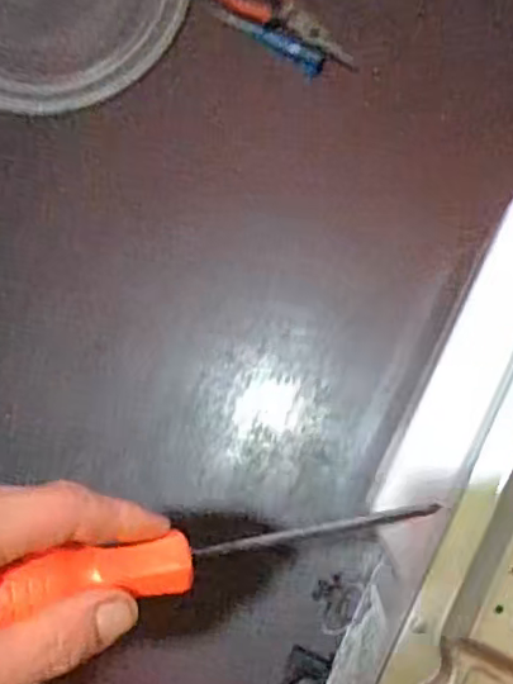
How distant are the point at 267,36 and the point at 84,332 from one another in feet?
0.977

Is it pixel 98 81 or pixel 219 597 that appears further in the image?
pixel 98 81

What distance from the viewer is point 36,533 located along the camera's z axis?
0.883 ft

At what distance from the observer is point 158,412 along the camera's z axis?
627 millimetres

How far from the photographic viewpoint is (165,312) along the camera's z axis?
643 millimetres

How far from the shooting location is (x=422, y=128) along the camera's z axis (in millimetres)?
646

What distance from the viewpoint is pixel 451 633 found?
353 mm

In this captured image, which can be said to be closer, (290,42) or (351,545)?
(351,545)

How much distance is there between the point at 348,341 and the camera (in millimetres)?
623

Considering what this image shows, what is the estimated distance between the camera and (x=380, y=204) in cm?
64.1

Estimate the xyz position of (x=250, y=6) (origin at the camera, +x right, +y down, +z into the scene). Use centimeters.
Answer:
(-0.5, -28.8, 67.3)

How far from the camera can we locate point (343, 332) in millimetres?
624

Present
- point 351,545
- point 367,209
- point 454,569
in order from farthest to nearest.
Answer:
1. point 367,209
2. point 351,545
3. point 454,569

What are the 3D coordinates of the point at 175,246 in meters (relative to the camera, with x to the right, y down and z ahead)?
(-0.068, -0.080, 0.650)

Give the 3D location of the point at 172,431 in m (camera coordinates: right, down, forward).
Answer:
(-0.068, 0.073, 0.622)

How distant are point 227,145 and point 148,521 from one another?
0.432 m

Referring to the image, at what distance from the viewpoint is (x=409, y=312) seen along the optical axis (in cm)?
61.9

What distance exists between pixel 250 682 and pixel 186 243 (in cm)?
35.6

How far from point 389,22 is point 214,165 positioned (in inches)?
7.57

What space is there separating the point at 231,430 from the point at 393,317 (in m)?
0.161

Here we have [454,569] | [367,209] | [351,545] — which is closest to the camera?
[454,569]

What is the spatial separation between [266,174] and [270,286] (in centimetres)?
9.9
